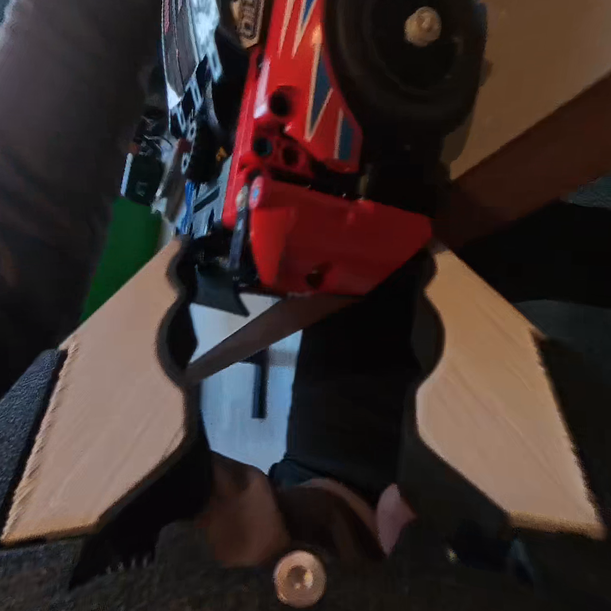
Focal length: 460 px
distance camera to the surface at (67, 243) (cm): 38.5
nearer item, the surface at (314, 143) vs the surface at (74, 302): surface at (314, 143)
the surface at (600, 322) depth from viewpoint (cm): 76.8
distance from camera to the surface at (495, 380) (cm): 8.4
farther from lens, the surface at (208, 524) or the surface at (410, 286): surface at (410, 286)
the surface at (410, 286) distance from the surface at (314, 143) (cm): 24.8
